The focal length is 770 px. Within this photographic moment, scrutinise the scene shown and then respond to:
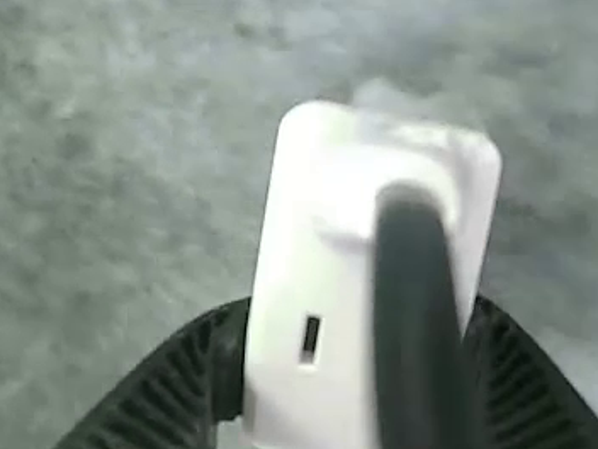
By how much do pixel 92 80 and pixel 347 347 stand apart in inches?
2.73

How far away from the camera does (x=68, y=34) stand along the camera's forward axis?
143mm

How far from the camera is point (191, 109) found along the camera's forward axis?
142 mm

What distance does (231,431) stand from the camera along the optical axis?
0.158 meters

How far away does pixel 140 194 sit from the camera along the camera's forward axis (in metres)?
0.149

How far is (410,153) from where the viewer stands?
0.101 metres

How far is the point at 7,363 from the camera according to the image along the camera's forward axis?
16.5 cm

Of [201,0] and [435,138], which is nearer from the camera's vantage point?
[435,138]

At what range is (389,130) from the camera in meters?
0.106

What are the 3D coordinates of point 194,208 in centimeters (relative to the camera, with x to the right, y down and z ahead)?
(-2.0, -0.3, 14.8)

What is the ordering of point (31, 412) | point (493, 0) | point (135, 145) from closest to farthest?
1. point (493, 0)
2. point (135, 145)
3. point (31, 412)

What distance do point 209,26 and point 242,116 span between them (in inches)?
0.66

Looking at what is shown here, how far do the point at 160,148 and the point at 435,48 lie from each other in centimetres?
5.4

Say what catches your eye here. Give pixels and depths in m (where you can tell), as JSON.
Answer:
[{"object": "black cord", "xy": [418, 439]}, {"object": "white outlet socket", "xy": [338, 216], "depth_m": 0.106}]

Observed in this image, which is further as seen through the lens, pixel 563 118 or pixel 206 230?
pixel 206 230

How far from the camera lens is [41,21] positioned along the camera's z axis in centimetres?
14.3

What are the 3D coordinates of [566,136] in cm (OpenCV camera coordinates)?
(4.6, -1.5, 13.0)

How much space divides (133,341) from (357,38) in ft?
0.245
